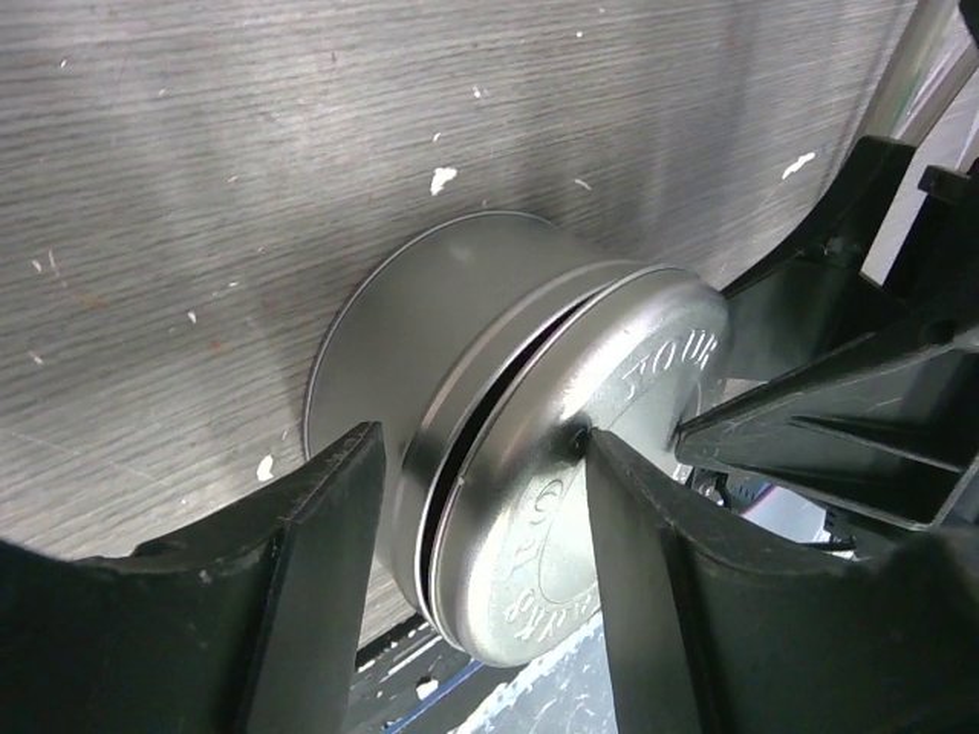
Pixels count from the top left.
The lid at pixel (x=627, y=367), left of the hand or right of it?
right
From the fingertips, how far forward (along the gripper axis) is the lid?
0.018 m
